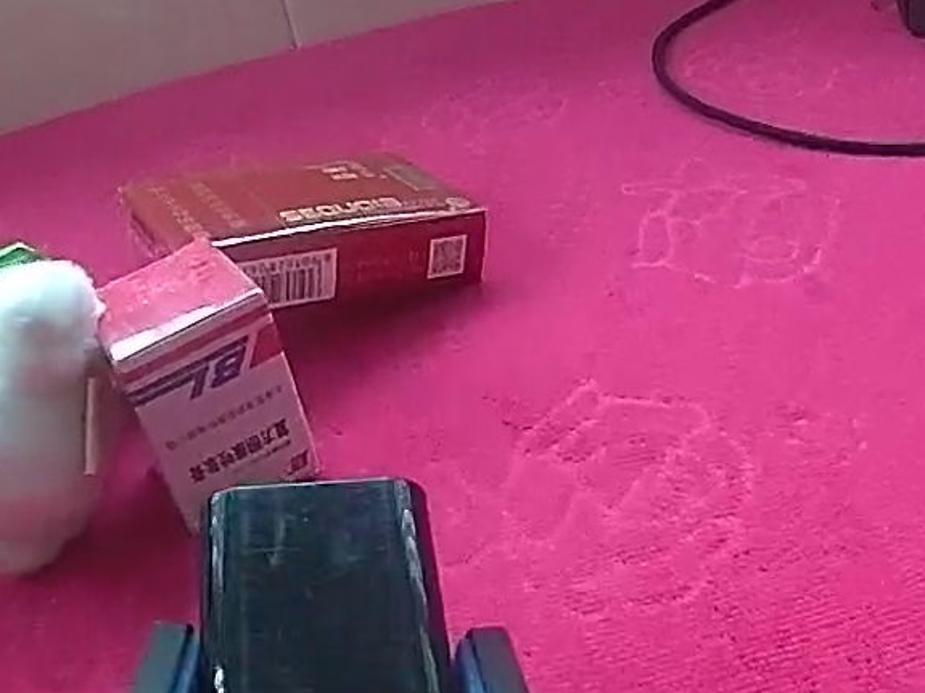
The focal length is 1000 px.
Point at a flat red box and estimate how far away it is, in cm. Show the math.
Position in the image: (308, 232)
Opposite edges: (149, 248), (486, 220)
Size in pixels = √((486 - 149)² + (248 - 220)²) = 338 px
True size ≈ 8.8 cm
Depth = focal length · true size / size in pixels = 1000 · 8.8 / 338 = 26.0 cm
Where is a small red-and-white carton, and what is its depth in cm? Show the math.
Position in the image: (214, 375)
Opposite edges: (128, 408), (278, 338)
Size in pixels = √((278 - 128)² + (408 - 338)²) = 166 px
True size ≈ 3.3 cm
Depth = focal length · true size / size in pixels = 1000 · 3.3 / 166 = 19.9 cm
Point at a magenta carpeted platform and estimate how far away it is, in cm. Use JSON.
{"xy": [906, 513], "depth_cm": 16.9}
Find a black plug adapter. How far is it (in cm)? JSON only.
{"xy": [319, 650], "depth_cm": 11.0}
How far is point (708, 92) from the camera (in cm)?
32.1
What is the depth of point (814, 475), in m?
0.183
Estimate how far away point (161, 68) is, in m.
0.455
